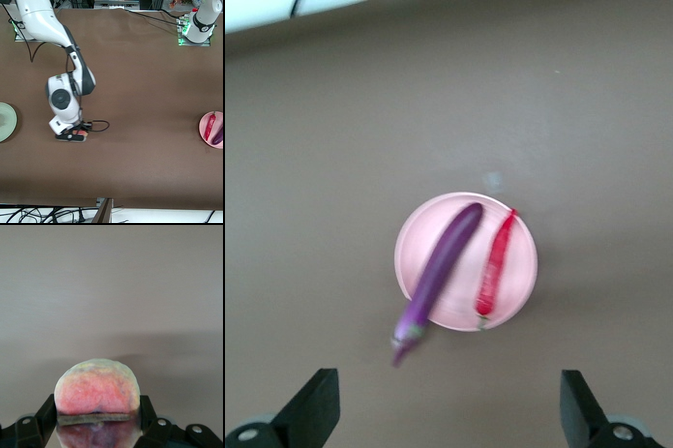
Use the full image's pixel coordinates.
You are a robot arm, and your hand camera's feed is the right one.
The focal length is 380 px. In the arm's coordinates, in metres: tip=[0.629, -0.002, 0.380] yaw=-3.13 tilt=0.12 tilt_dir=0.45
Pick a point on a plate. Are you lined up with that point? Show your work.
Plate: at (526, 262)
Where the gripper would land: (494, 245)
Offset right in the image: about 0.043 m
Offset up in the image: about -0.025 m
Image right, in the arm's axes = (cos(yaw), sin(yaw)) = (cos(-3.13), sin(-3.13)) = (-1.000, -0.012)
Image up, in the arm's axes = (-sin(yaw), cos(yaw)) = (0.012, -1.000)
Move = offset right * image right + offset up * image up = 0.043 * (-1.000, -0.012) + (-0.025) * (0.012, -1.000) = (-0.043, 0.024) m
New position = tip + move = (0.629, -0.002) + (-0.043, 0.024) = (0.586, 0.022) m
Distance to move = sqrt((-0.043)^2 + 0.024^2) = 0.049 m
Lined up (within 0.02 m)? 0.049 >= 0.02, so no
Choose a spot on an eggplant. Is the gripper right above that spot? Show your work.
Eggplant: at (442, 266)
Where the gripper would land: (494, 245)
Offset right in the image: about -0.069 m
Offset up in the image: about -0.025 m
Image right, in the arm's axes = (cos(yaw), sin(yaw)) = (cos(-3.13), sin(-3.13)) = (-1.000, -0.012)
Image up, in the arm's axes = (-sin(yaw), cos(yaw)) = (0.012, -1.000)
Move = offset right * image right + offset up * image up = -0.069 * (-1.000, -0.012) + (-0.025) * (0.012, -1.000) = (0.069, 0.026) m
New position = tip + move = (0.629, -0.002) + (0.069, 0.026) = (0.698, 0.024) m
Distance to move = sqrt(0.069^2 + 0.026^2) = 0.074 m
Lined up (within 0.02 m)? 0.074 >= 0.02, so no
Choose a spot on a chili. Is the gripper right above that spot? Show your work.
Chili: at (496, 267)
Where the gripper would land: (494, 245)
Offset right in the image: about 0.002 m
Offset up in the image: about -0.030 m
Image right, in the arm's axes = (cos(yaw), sin(yaw)) = (cos(-3.13), sin(-3.13)) = (-1.000, -0.012)
Image up, in the arm's axes = (-sin(yaw), cos(yaw)) = (0.012, -1.000)
Move = offset right * image right + offset up * image up = 0.002 * (-1.000, -0.012) + (-0.030) * (0.012, -1.000) = (-0.002, 0.030) m
New position = tip + move = (0.629, -0.002) + (-0.002, 0.030) = (0.627, 0.028) m
Distance to move = sqrt((-0.002)^2 + 0.030^2) = 0.030 m
Lined up (within 0.02 m)? 0.030 >= 0.02, so no
